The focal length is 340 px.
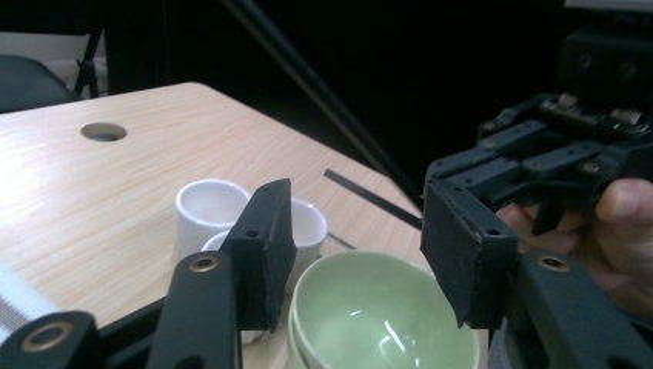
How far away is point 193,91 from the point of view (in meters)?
0.605

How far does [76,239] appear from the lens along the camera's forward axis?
0.949ft

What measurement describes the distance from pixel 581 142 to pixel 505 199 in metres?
0.056

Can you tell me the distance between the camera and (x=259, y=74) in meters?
1.321

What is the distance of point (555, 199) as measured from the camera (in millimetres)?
146

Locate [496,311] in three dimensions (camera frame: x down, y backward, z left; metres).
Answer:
(0.027, -0.070, -0.036)

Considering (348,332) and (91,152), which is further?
(91,152)

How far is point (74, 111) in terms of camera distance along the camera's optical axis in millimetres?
444

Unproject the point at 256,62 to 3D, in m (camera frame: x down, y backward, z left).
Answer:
(-0.481, -1.307, 0.277)

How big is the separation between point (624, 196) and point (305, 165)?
40.8 centimetres

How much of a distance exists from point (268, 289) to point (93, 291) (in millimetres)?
255

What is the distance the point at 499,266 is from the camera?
0.218 feet

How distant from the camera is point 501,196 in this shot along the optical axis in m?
0.139

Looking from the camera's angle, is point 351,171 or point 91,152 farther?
point 351,171

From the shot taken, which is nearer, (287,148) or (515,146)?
(515,146)

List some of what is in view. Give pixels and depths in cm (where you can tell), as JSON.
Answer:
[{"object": "bowl", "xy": [378, 315], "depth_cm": 27.6}, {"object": "chopstick", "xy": [324, 99]}]

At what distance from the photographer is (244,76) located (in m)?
1.353

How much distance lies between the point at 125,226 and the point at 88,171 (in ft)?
0.322
